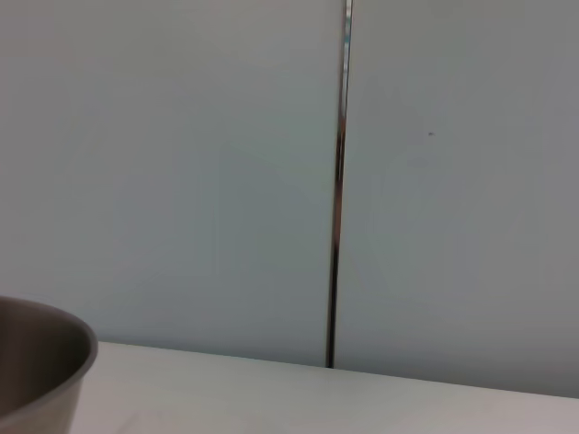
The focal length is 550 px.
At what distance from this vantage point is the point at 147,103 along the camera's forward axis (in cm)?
51.7

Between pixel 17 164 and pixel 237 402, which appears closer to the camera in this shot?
pixel 237 402

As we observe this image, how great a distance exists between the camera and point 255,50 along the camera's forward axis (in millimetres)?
491

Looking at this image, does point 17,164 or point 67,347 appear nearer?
point 67,347

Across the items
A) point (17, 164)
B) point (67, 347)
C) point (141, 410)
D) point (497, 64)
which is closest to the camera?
point (67, 347)

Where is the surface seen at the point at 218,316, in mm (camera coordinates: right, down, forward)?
(-68, 95, 531)

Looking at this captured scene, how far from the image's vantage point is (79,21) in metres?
0.524

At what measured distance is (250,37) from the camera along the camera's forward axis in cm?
49.0

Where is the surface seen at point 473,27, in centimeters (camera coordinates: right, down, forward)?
(15.0, -15.5, 45.7)

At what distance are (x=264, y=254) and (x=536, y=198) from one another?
0.240 m

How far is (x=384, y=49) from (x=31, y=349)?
350 mm

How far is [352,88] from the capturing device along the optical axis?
479 millimetres

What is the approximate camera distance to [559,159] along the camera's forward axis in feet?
1.513

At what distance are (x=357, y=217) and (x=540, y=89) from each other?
0.598ft

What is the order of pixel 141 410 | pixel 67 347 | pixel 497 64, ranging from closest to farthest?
pixel 67 347 → pixel 141 410 → pixel 497 64

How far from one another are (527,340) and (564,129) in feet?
0.600

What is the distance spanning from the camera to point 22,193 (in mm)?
549

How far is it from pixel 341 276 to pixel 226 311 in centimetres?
11.5

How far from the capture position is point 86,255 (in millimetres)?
543

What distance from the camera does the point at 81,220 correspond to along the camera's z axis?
54.1cm

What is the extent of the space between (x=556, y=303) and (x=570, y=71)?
0.194 m

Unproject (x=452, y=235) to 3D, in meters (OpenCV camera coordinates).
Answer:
(0.142, 0.016, 0.485)
